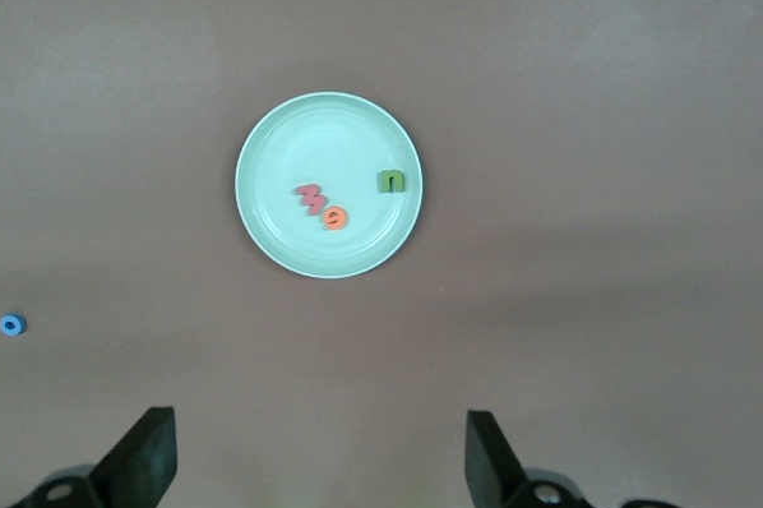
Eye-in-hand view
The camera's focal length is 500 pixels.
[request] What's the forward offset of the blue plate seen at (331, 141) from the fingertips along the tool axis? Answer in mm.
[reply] 384 mm in the pointing direction.
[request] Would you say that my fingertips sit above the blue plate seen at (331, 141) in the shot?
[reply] No.
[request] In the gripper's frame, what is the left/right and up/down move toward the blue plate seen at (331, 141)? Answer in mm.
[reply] The gripper should go 14 mm left and 125 mm up.
